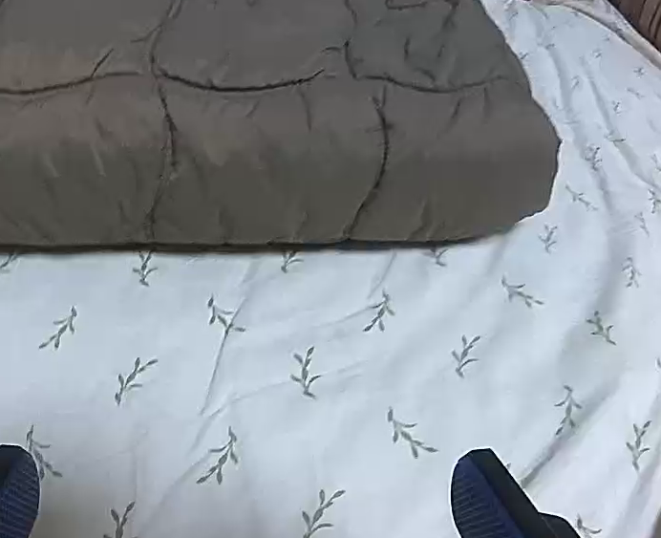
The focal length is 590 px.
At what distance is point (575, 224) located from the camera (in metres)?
0.351

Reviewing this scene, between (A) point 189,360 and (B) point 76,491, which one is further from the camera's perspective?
(A) point 189,360

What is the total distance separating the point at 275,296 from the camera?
11.51 inches

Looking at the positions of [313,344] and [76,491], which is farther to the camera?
[313,344]

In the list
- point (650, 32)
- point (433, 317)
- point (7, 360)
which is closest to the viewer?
point (7, 360)

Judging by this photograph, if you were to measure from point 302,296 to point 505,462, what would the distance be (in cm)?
12.8

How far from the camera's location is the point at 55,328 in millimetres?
260

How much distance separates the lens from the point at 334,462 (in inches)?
9.19

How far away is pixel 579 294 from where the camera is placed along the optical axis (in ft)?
1.013

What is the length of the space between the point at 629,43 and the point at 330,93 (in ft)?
1.641

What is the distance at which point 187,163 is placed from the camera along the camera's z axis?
25.5 centimetres

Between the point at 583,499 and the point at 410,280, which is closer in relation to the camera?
the point at 583,499

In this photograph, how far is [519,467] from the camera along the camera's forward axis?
23.6cm

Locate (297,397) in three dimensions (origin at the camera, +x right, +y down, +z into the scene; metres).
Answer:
(-0.014, 0.056, 0.254)

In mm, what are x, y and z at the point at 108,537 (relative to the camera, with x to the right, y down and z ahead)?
(-82, 103, 196)

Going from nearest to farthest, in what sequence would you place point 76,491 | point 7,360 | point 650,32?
point 76,491, point 7,360, point 650,32

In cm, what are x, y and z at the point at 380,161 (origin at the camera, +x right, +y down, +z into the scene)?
(2.4, -5.0, 27.1)

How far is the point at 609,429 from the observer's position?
0.810 feet

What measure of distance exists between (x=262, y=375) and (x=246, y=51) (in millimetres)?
154

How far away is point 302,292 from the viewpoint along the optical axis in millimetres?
296

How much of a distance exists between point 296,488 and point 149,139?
0.535 ft

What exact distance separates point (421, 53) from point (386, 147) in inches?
2.71

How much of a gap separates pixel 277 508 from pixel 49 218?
0.171 m
